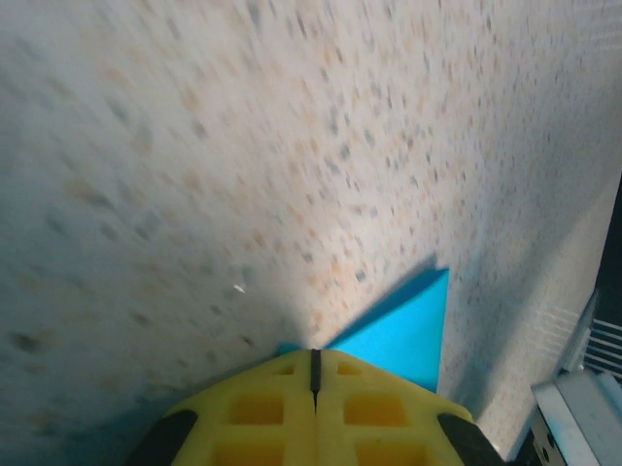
Between the surface at (544, 187) and the surface at (295, 354), which is nearer the lens? Tell me briefly.
The surface at (295, 354) is nearer.
depth of the surface at (362, 221) relative to the surface at (245, 202), how much more
Tell me briefly.
3 centimetres.
Length of the straight line joining the surface at (245, 202) and the surface at (276, 362)? Tell me briefly.
Around 4 centimetres.
Can you tell how far the surface at (276, 362) is from the camera? Tell me briefly.
It's about 8 centimetres away.
Need to know if the surface at (471, 405) is further from the camera than the surface at (320, 28). Reply YES or NO.
YES
How far from the surface at (320, 28) is the surface at (471, 405)? Tell me briefly.
I get 22 centimetres.
